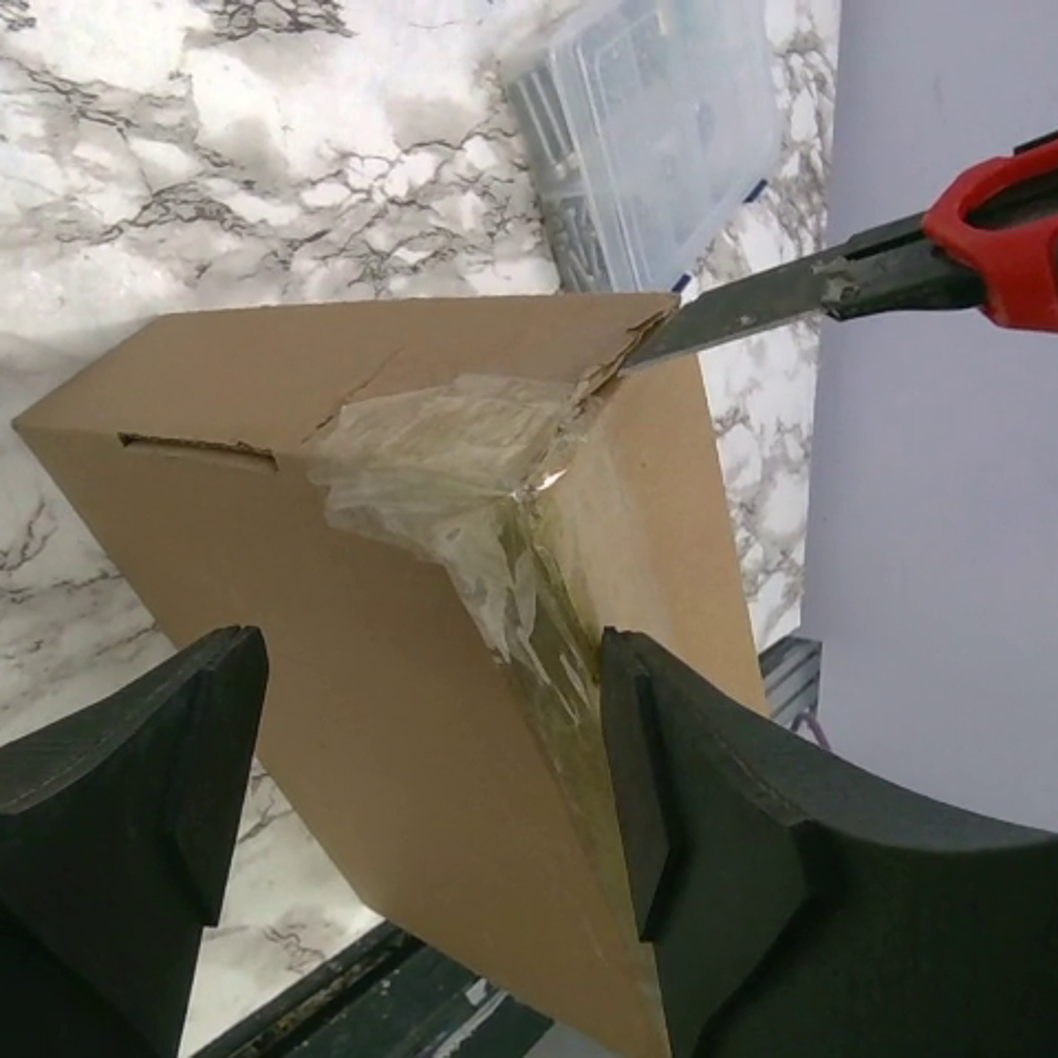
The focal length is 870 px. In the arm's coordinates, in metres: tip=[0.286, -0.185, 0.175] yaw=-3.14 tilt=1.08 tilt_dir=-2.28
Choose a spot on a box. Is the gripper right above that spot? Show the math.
Box: pixel (400, 739)
Spot straight below the gripper: (13, 555)
Error right in the image ≈ 0.042 m
Error up in the image ≈ -0.040 m
Image right, in the arm's axes = (cos(yaw), sin(yaw)) = (cos(-3.14), sin(-3.14)) = (-1.000, -0.002)
Image up, in the arm's axes = (-sin(yaw), cos(yaw)) = (0.002, -1.000)
Move = error right × image right + error up × image up = 0.042 × (-1.000, -0.002) + (-0.040) × (0.002, -1.000) = (-0.042, 0.040) m
Goal = tip + move = (0.286, -0.185) + (-0.042, 0.040) = (0.244, -0.145) m
Distance to move = √((-0.042)² + 0.040²) = 0.058 m
Lined up (within 0.02 m)? 0.058 ≥ 0.02, so no
